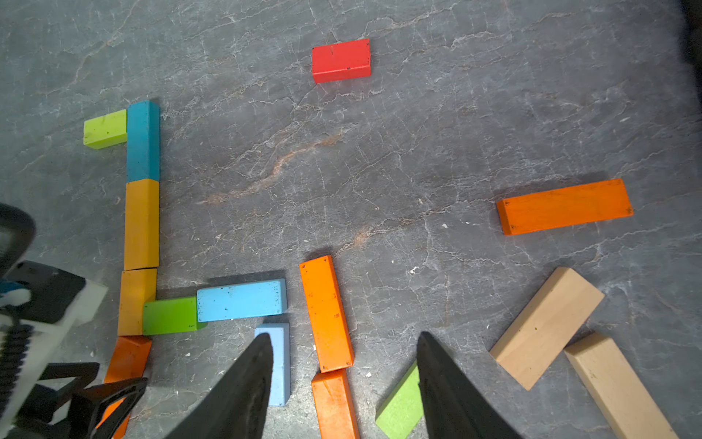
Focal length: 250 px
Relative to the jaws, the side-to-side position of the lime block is 11.4 inches to the left.
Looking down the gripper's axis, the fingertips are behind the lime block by 9.4 inches.
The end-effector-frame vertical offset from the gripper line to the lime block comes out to 1.6 inches up.
